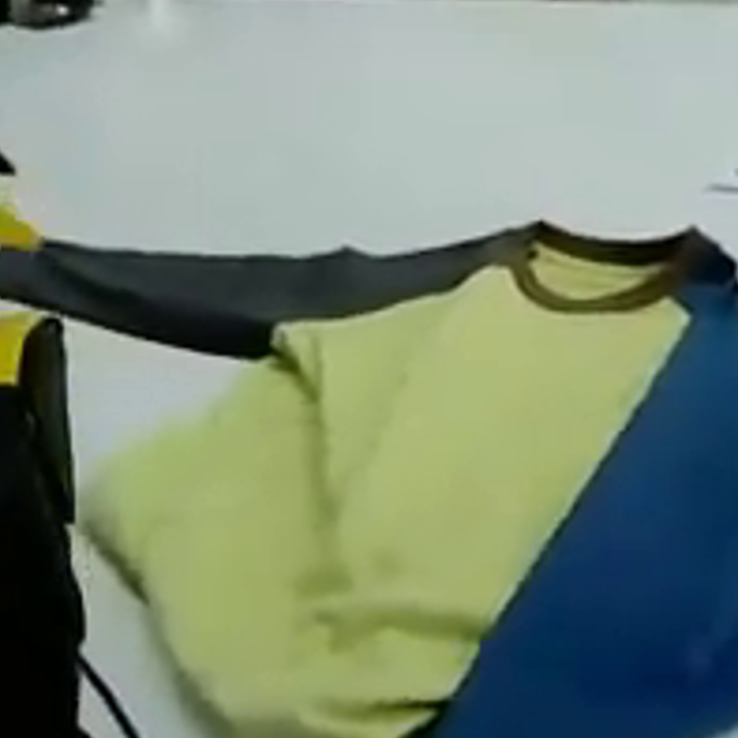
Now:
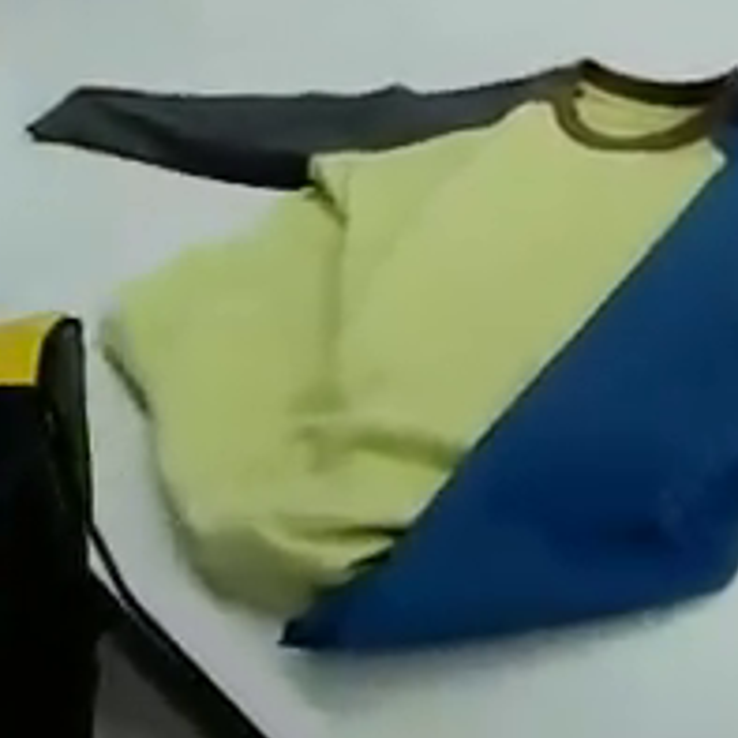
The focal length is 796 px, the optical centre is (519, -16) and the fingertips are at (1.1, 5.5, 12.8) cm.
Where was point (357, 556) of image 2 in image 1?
[401, 731]
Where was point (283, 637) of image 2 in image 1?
out of view
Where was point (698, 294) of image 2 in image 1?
[686, 450]
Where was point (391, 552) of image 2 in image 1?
[434, 724]
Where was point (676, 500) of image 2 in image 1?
[702, 647]
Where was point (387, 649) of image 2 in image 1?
out of view
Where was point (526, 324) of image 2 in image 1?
[525, 493]
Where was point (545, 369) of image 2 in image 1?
[553, 536]
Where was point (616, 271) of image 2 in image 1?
[604, 435]
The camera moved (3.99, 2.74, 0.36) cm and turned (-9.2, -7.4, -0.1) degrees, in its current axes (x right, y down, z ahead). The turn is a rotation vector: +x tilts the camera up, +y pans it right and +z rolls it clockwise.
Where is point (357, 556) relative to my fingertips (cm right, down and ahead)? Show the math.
Match in image 1: (401, 731)
Lens distortion: significant, but it mostly cancels in the depth
Corrected for the turn = (401, 731) rotated by (9.2, 7.4, 0.1) degrees = (512, 515)
Shift in x = 512 − 357 = 155 px
Pixels from centre = 512 − 519 = -7 px
Depth = (focal length × move right − pixels from centre × move ahead) ÷ shift = (796 × 3.99 − (-7) × 0.36) ÷ 155 = (3176.04 − (-2.52)) ÷ 155 = 3178.56 ÷ 155 = 20.5 cm
Right of the camera ≈ -5.2 cm
Down from the camera ≈ 18.6 cm
From the fingertips = (right, down, depth) − fingertips = (-5.2, 18.6, 20.5) − (1.1, 5.5, 12.8) = (-6.3, 13.1, 7.7) cm
Between the fingers? no
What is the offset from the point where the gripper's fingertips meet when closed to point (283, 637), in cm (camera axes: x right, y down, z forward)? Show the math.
Match in image 1: out of view, so can't triangulate
Depth by eye ≈ 18.5 cm
Right of the camera ≈ -7.7 cm
Down from the camera ≈ 21.3 cm
From the fingertips = (right, down, depth) − fingertips = (-7.7, 21.3, 18.5) − (1.1, 5.5, 12.8) = (-8.8, 15.8, 5.7) cm
Between the fingers? no
